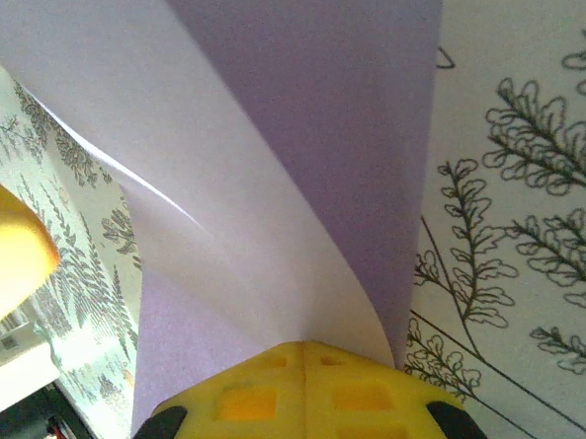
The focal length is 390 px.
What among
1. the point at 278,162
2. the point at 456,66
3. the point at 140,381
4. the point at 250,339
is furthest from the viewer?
the point at 140,381

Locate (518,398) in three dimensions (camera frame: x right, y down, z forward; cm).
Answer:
(3.6, 2.8, 6.0)

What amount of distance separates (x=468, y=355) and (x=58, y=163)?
168 millimetres

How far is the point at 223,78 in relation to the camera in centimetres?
7.4

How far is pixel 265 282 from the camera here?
9.2cm

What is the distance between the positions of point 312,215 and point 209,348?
0.226 ft

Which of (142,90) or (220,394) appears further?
(142,90)

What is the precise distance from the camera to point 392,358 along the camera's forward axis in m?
0.075

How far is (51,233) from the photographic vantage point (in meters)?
0.207

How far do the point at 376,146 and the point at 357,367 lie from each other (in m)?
0.043

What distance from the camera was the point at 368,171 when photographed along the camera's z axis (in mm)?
63

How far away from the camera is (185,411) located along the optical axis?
62 millimetres

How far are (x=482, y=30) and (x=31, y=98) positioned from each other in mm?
174

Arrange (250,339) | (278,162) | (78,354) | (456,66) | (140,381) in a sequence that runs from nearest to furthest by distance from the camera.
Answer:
1. (456,66)
2. (278,162)
3. (250,339)
4. (140,381)
5. (78,354)

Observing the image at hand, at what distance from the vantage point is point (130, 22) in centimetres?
8.6

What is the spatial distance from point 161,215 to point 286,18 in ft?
0.231

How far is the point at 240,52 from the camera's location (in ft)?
0.229

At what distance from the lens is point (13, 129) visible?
0.615 feet

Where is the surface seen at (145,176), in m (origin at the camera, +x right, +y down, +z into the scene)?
(-0.041, -0.012, 0.109)

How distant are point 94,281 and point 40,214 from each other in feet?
0.190

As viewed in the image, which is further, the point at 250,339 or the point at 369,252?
the point at 250,339

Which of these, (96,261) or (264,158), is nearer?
(264,158)

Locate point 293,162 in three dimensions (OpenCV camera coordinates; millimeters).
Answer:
(0, -11, 72)
